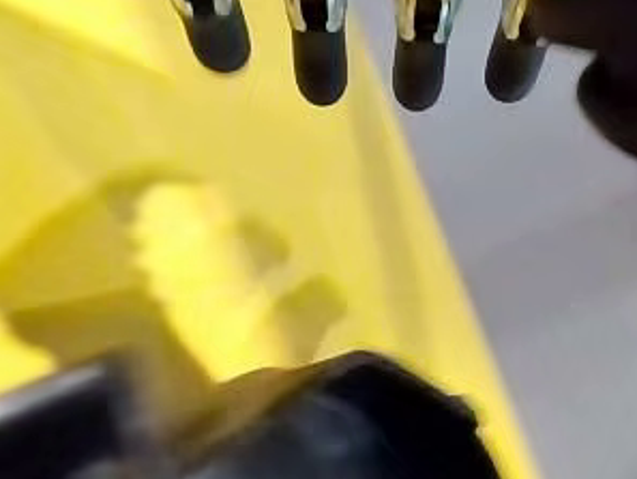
The camera sees the spot at pixel (629,228) at a depth of 0.529 m.
The z-distance from the camera to the spot at pixel (127,381) is 0.089 m.
The spot at pixel (524,426) sits 0.577 m from the camera.
Between the spot at pixel (625,452) and the spot at pixel (614,74), the more distant from the lens is the spot at pixel (625,452).
The Euclidean distance from the spot at pixel (625,452) to the spot at pixel (614,74) measures 0.570 m.
Looking through the camera, the spot at pixel (236,465) is about 0.093 m away.
Looking through the camera, the spot at pixel (541,209) is about 0.561 m away.
The Euclidean distance from the spot at pixel (524,426) to the spot at pixel (127,381) measures 0.553 m.
